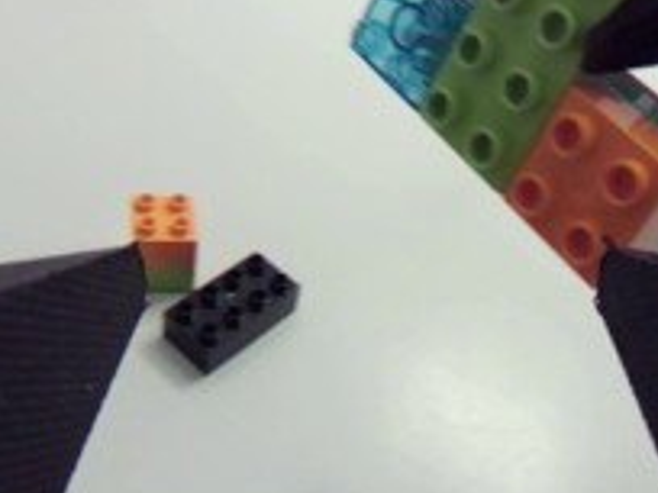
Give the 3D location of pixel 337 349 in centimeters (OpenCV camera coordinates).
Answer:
(0.4, 5.1, 36.2)

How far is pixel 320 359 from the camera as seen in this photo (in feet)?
1.167

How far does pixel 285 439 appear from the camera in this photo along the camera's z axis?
0.322m

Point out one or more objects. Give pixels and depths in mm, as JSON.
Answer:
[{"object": "black brick", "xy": [227, 310], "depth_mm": 340}, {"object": "small orange brick", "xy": [162, 233], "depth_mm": 341}]

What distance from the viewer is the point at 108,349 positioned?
10.1 cm

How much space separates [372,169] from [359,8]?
0.217m

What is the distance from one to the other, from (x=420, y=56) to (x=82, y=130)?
1.038 ft

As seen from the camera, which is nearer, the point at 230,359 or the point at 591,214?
the point at 591,214

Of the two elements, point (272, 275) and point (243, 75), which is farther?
point (243, 75)

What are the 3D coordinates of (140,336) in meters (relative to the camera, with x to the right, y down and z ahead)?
(-0.089, 0.046, 0.343)

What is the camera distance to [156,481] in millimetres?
295

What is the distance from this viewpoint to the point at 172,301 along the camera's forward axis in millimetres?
363

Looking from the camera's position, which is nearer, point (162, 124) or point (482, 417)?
point (482, 417)

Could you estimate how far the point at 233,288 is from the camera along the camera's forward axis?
351 millimetres

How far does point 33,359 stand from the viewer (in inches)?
3.19

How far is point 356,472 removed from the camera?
31.6cm

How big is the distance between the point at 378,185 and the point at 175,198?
0.480 feet

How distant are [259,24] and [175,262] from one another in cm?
28.1
